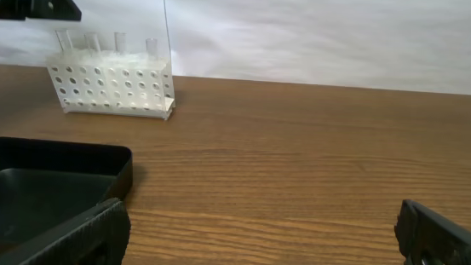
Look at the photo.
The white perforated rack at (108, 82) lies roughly 0.428 meters from the fingertips.
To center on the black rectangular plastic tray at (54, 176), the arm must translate left.
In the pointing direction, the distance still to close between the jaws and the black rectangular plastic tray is 0.162 meters.
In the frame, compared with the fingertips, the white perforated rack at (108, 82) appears higher.
